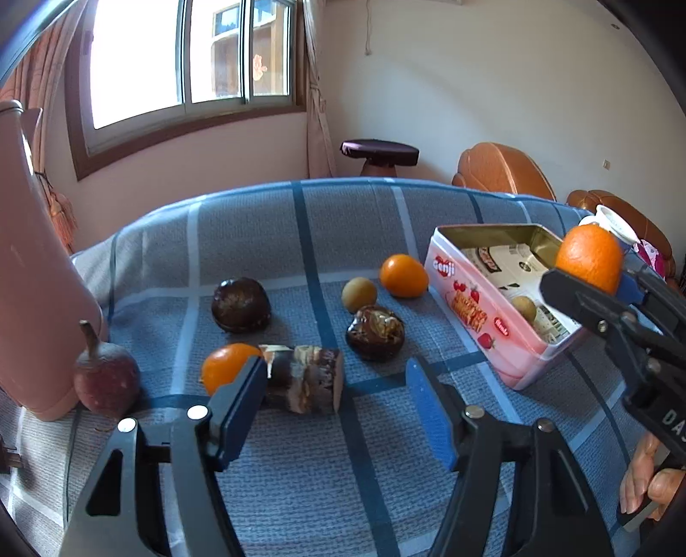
farther from camera: the surface at x=444, y=100 or the surface at x=225, y=457? Reply in plain English.
In this photo, of the surface at x=444, y=100 and the surface at x=225, y=457, the more distant one is the surface at x=444, y=100.
Camera-to-surface at x=220, y=321 range? (Unit: centimeters) Reply in plain English.
The camera depth at the surface at x=220, y=321 is 17.0cm.
Which is the closer of the two, the surface at x=346, y=468 or the surface at x=464, y=120? Reply in plain English.
The nearer to the camera, of the surface at x=346, y=468 and the surface at x=464, y=120, is the surface at x=346, y=468.
Estimate the distance that separates the surface at x=289, y=132 and the surface at x=464, y=120. (Unit: centimeters) Reply in plain English.
The distance of the surface at x=289, y=132 from the surface at x=464, y=120 is about 153.2cm.
So how far away from us is the surface at x=289, y=132 in this picture? (Unit: centimeters) Reply in plain English.
The camera sees the surface at x=289, y=132 at a depth of 169.7cm.
How far off is the surface at x=266, y=185 from whoever took this picture? (Unit: centimeters) Reply in plain English.
In this image, the depth of the surface at x=266, y=185 is roughly 25.4cm.
need distance the surface at x=346, y=468 to the surface at x=220, y=321
(Unit: centimeters) Reply in plain English.
The distance separating the surface at x=346, y=468 and the surface at x=220, y=321 is roughly 12.5cm.
